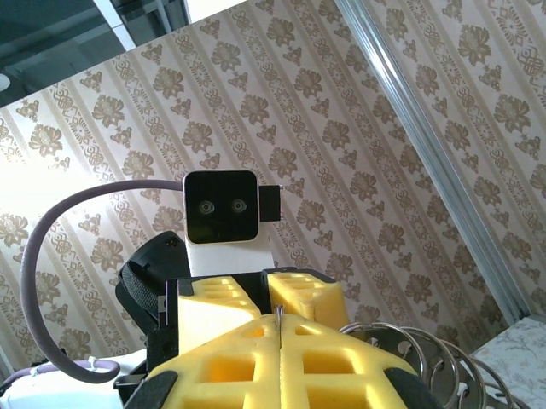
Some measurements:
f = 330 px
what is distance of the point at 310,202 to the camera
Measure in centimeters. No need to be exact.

It's 76cm away.

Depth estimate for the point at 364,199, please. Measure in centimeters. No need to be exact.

It's 77cm away.

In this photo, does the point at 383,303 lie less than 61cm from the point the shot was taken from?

No

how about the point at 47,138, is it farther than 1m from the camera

No

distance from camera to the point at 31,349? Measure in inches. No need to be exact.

I'd say 26in.

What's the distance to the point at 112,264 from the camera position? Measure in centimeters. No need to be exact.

70cm or so.

